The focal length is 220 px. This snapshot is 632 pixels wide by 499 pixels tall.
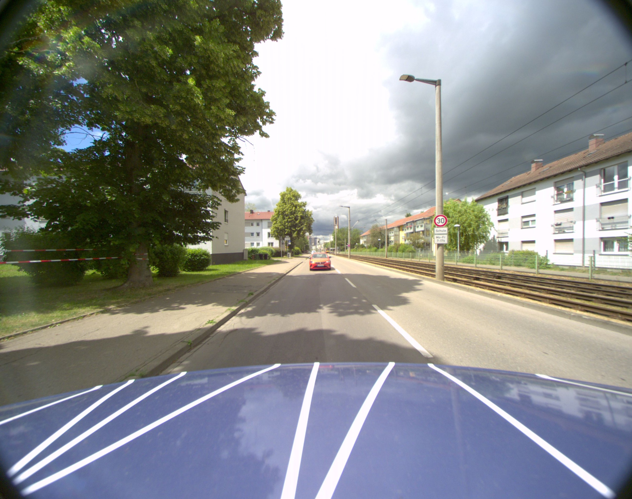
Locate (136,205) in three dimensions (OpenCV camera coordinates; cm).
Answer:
(-588, -152, 724)

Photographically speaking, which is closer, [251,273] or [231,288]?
[231,288]

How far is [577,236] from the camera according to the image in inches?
764

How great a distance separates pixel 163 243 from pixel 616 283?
62.6 feet

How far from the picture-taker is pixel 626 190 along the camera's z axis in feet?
53.3

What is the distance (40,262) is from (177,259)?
16.0ft

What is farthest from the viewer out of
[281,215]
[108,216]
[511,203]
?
[281,215]

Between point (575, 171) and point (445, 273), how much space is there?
17316 mm

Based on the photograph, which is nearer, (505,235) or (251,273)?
(251,273)

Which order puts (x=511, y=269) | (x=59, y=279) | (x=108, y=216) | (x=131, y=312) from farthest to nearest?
(x=511, y=269) > (x=59, y=279) > (x=108, y=216) > (x=131, y=312)

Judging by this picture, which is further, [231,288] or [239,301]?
[231,288]

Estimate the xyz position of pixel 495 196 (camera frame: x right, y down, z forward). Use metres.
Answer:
(23.02, -7.09, 28.70)

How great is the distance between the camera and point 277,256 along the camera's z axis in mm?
45835

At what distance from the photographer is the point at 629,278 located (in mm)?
10935

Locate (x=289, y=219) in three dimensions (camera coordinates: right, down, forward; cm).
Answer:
(-631, -722, 5008)

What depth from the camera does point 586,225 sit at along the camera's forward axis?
18.7 m

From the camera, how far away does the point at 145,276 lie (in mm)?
8237

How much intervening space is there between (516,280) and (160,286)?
18109 mm

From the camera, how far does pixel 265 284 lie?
10790 millimetres

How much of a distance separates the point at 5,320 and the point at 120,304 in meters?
1.90

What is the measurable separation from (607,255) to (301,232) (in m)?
43.4

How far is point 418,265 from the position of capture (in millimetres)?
24736

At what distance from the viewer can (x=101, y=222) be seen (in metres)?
6.56
